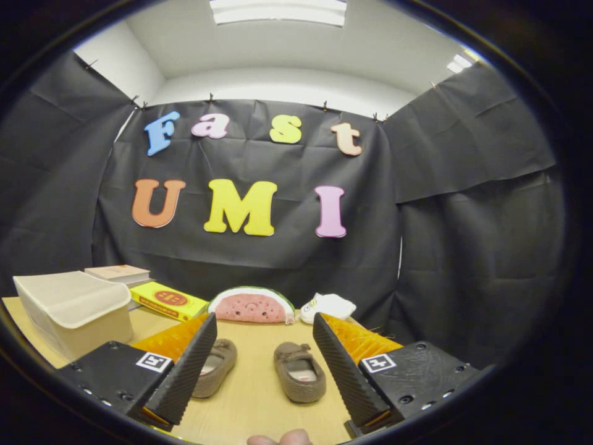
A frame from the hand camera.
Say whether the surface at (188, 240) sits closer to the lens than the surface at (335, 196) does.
yes

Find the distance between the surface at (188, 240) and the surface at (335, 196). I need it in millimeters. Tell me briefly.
Around 818 millimetres.

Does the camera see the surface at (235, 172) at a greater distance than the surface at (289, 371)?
yes

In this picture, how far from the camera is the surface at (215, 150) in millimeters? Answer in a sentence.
I'd estimate 997 millimetres.

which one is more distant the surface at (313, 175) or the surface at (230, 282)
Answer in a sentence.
The surface at (313, 175), it's more distant.

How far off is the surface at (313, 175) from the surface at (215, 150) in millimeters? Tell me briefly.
About 577 millimetres apart.

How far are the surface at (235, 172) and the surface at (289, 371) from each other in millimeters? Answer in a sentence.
My estimate is 1007 millimetres.

